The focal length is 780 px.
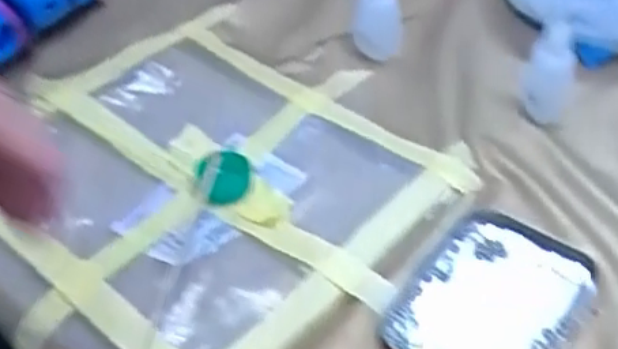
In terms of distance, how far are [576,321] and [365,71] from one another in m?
0.23

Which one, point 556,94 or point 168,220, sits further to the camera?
point 556,94

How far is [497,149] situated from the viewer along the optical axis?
0.48 m

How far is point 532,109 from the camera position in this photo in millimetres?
509

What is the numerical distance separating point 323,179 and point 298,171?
1.6 cm

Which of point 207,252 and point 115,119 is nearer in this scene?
point 207,252

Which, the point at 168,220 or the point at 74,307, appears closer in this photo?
the point at 74,307

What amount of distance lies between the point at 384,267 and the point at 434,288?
0.03 metres

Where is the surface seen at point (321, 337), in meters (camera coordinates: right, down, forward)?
(0.007, 0.078, 0.384)

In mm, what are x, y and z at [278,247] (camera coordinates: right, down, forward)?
(-16, 38, 422)

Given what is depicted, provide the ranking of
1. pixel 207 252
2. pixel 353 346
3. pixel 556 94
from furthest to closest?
1. pixel 556 94
2. pixel 207 252
3. pixel 353 346

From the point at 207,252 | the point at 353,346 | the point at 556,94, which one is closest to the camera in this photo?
the point at 353,346

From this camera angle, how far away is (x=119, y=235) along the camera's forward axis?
1.448 feet

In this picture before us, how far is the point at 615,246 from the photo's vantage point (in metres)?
0.41

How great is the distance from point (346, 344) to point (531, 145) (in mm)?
185

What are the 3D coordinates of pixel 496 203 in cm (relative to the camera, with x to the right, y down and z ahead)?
(10.5, 1.6, 43.0)

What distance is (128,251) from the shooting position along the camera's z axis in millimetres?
427

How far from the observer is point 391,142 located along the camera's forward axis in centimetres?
46.2

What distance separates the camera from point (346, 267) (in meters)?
0.40

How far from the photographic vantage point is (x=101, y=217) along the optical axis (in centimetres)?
45.1

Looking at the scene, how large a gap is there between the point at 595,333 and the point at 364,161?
6.38 inches

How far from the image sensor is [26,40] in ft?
1.78

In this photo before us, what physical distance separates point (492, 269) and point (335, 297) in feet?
0.29
